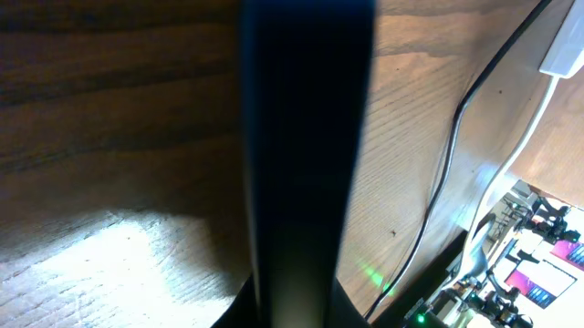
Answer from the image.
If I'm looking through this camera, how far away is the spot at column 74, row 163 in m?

0.064

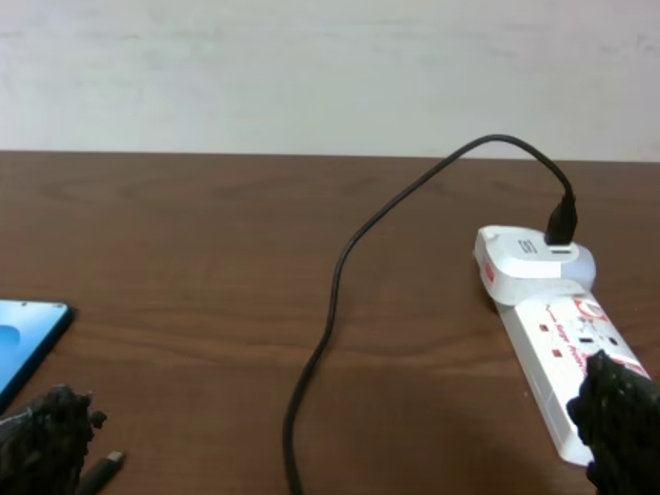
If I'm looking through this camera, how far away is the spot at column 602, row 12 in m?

0.523

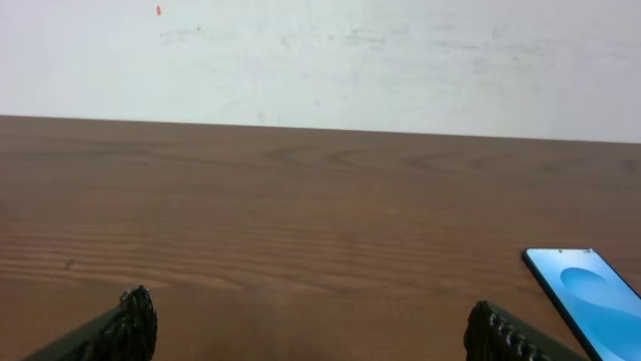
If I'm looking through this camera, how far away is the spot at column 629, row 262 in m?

0.378

